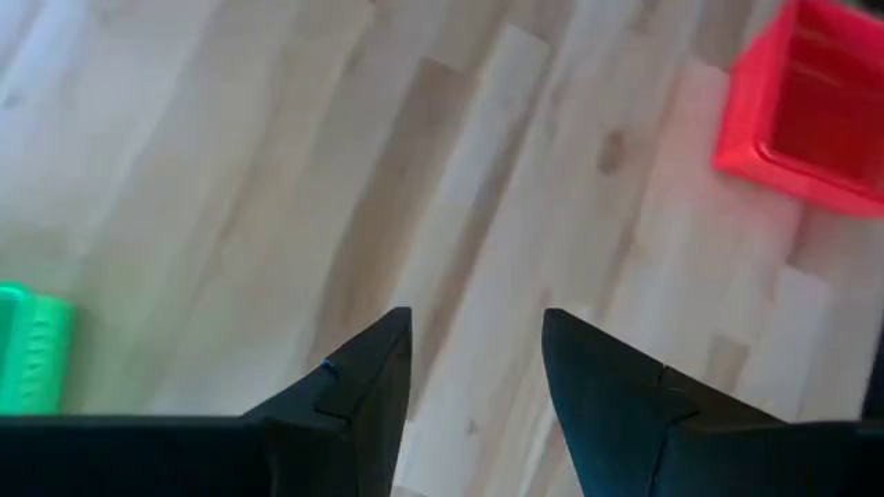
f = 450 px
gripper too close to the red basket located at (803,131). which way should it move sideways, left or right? left
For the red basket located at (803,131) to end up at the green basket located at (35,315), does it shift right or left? left
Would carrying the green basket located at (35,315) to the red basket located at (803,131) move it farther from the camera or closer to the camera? farther
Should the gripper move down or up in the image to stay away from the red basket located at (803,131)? down
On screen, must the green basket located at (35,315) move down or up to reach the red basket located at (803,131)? up
